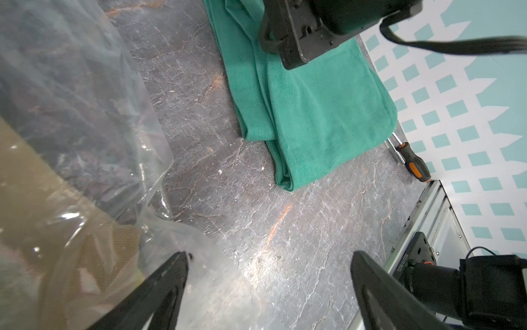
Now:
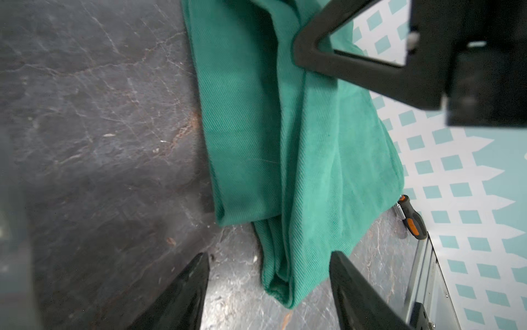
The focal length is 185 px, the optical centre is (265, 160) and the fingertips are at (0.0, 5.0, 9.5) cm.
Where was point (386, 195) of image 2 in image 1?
[379, 130]
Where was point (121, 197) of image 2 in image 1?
[182, 123]
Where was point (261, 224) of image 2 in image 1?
[271, 144]
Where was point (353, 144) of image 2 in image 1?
[341, 93]
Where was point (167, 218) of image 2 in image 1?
[206, 137]
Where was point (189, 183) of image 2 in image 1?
[216, 119]
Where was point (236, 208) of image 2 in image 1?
[255, 130]
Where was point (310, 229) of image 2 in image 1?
[294, 142]
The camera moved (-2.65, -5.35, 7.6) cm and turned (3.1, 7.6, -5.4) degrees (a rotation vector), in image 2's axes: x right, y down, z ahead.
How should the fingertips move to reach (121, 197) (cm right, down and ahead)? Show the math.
Same point in image 1: (182, 123)
Lens distortion: small, but non-square pixels can throw off triangulation
Depth by eye ≈ 10.2 cm
Right of the camera ≈ -8.0 cm
Down from the camera ≈ 1.9 cm
From the fingertips = (right, down, depth) − fingertips = (-8.0, 1.9, 10.2) − (0.0, 5.0, 9.5) = (-8.0, -3.1, 0.7) cm
Is that point where the fingertips would close? no
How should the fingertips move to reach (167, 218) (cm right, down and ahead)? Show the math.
Same point in image 1: (206, 137)
Lens distortion: small
Corrected for the turn = (206, 137) rotated by (-3.1, -7.6, 5.4) degrees = (180, 139)
Disparity in y = 139 − 218 = -79 px
Pixels from centre = 139 − 160 = -21 px
Depth = (focal length × move down − pixels from centre × move ahead) / disparity = (185 × (-5.35) − (-21) × 7.6) / (-79) = (-989.75 − (-159.6)) / (-79) = -830.15 / (-79) = 10.5 cm
Right of the camera ≈ -5.6 cm
Down from the camera ≈ 3.1 cm
From the fingertips = (right, down, depth) − fingertips = (-5.6, 3.1, 10.5) − (0.0, 5.0, 9.5) = (-5.6, -1.9, 1.0) cm
Is that point where the fingertips would close? no
